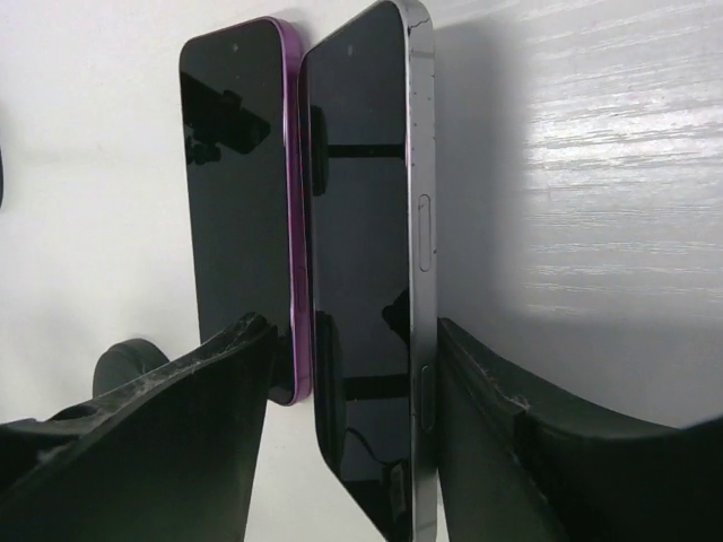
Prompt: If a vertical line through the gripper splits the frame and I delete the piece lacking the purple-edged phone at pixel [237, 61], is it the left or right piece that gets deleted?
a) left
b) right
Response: b) right

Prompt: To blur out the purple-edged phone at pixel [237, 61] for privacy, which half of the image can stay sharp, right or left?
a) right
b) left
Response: a) right

